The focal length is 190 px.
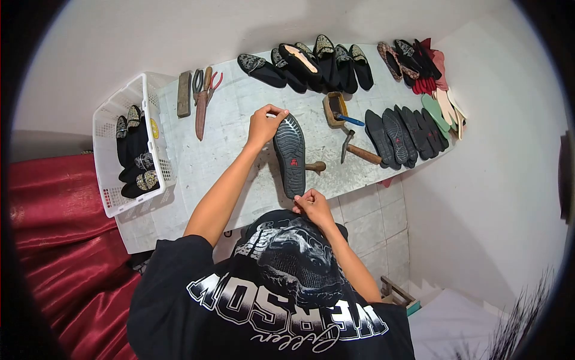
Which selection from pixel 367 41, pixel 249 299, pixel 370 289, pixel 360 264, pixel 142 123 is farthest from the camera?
pixel 367 41

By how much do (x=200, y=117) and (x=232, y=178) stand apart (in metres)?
0.398

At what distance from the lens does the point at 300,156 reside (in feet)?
1.658

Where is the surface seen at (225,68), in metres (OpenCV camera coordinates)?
(-0.280, -0.464, 0.643)

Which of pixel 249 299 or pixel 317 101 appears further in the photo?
pixel 317 101

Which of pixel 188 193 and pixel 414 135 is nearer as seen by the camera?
pixel 188 193

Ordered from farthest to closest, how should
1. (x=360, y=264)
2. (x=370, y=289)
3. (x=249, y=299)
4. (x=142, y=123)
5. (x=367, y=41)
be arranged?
(x=367, y=41) > (x=142, y=123) > (x=360, y=264) > (x=370, y=289) > (x=249, y=299)

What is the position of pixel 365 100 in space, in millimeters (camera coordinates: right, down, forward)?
(329, -350, 735)

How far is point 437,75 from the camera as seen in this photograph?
0.718 meters

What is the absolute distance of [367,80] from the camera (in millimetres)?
724

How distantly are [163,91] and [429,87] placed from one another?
4.506 feet

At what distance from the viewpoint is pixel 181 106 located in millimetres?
589

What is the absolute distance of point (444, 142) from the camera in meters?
0.783

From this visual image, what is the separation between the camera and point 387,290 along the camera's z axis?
146.2cm

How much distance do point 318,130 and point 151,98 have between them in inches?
27.52

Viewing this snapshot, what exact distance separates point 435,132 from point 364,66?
53.5 centimetres

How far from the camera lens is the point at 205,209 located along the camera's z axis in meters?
0.352

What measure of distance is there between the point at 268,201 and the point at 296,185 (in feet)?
0.653

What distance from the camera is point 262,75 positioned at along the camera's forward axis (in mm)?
663

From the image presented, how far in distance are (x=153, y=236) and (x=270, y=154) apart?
25.18 inches

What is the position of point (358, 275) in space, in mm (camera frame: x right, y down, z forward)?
(163, 239, 389)

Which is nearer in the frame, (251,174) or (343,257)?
(343,257)

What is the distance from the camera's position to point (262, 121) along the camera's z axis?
44.1 centimetres
